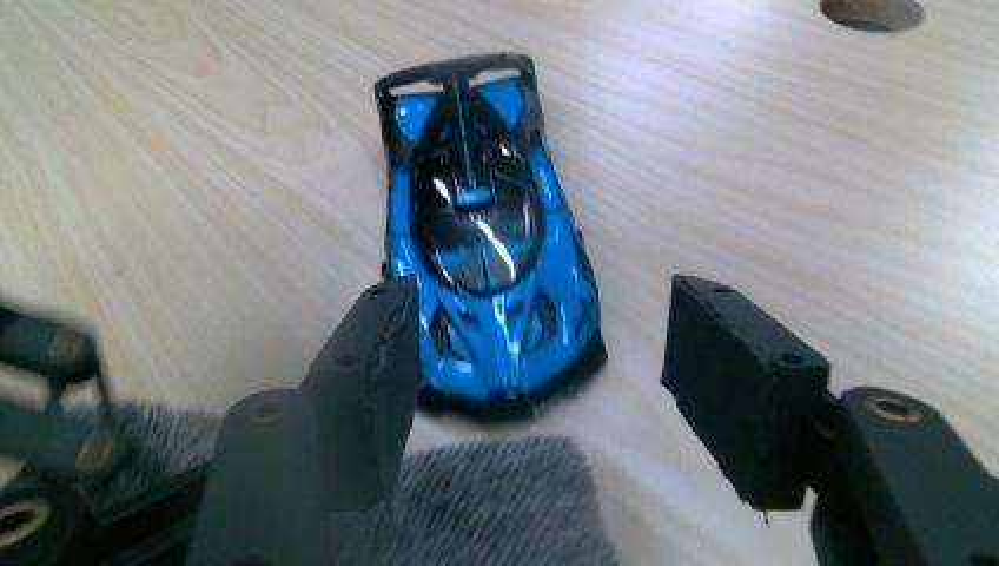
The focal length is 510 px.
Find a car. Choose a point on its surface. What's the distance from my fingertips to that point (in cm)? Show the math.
Where the fingertips would meet: pixel (539, 312), depth ~ 11.2 cm
Car: pixel (484, 237), depth ~ 16.9 cm
Ahead = object depth - fingertip depth = 16.9 - 11.2 = 5.7 cm
Right of the fingertips ~ -1.4 cm
Down from the fingertips ~ -2.1 cm
Total distance = sqrt(ahead**2 + right**2 + down**2) = sqrt(5.7**2 + (-1.4)**2 + (-2.1)**2) = 6.2 cm
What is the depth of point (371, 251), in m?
0.20
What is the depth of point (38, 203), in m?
0.24
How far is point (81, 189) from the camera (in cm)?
24.5
